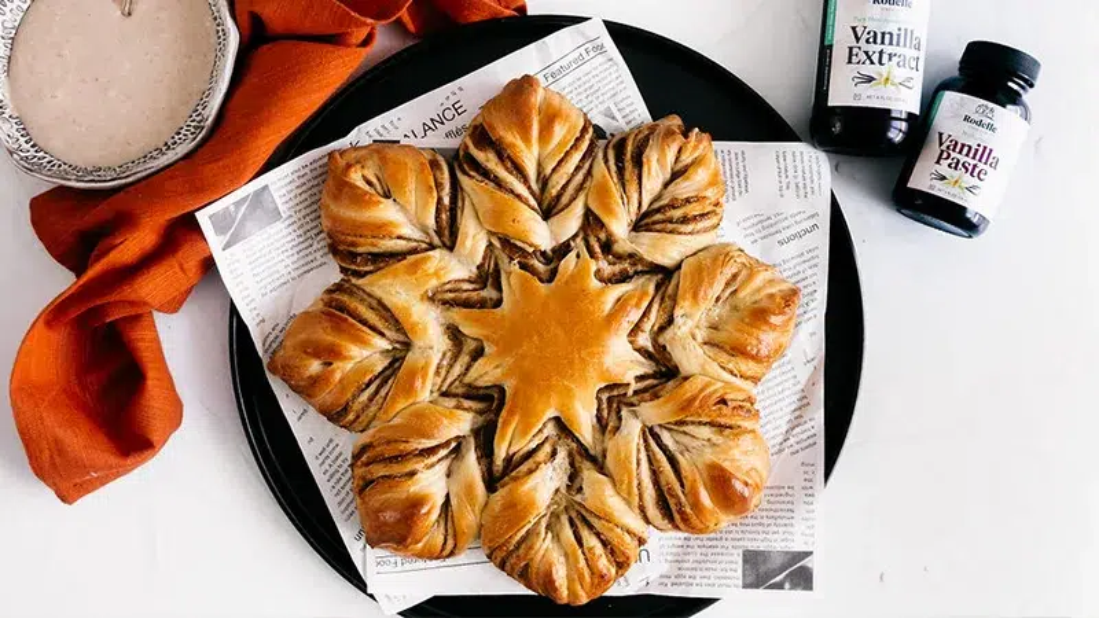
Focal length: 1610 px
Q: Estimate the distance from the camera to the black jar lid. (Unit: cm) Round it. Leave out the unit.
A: 82
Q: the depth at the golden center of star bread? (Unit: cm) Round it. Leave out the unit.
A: 78
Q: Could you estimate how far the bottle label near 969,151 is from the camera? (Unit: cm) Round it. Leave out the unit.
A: 82
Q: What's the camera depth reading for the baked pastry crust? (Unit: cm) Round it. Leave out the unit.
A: 79
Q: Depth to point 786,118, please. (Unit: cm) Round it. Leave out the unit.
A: 87
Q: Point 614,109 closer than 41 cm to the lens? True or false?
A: False.
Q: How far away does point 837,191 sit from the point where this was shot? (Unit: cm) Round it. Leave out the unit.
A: 86
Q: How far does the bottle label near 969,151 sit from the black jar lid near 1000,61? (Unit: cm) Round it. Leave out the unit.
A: 5
